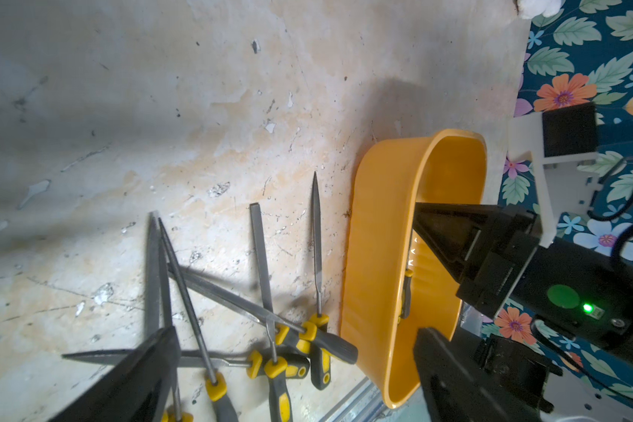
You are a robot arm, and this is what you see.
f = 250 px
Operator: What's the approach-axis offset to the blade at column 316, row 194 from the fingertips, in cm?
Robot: approximately 12.9 cm
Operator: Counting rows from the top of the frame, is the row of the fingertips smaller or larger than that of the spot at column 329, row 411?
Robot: smaller
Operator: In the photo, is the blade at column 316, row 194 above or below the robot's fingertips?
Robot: above
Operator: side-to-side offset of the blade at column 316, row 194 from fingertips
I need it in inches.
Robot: 0.5 in right
